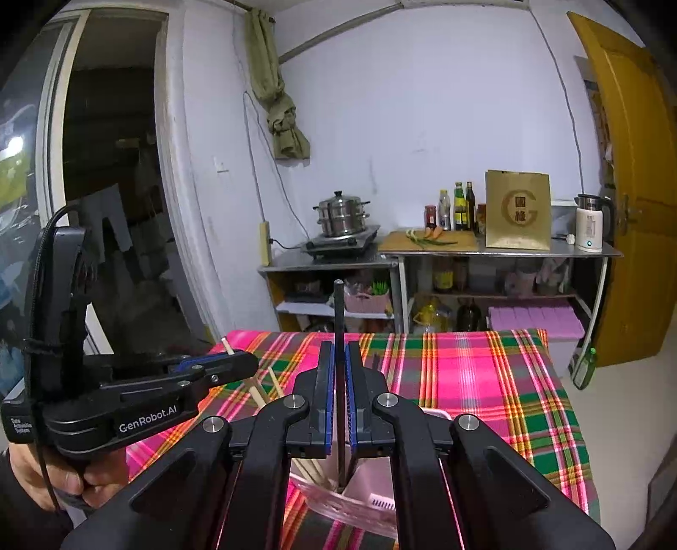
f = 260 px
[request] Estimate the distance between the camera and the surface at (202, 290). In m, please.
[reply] 1.14 m
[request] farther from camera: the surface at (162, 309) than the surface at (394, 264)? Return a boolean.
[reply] true
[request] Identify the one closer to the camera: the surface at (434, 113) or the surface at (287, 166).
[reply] the surface at (434, 113)
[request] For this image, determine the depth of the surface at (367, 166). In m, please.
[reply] 1.40 m
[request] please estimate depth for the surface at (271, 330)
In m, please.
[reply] 1.47 m
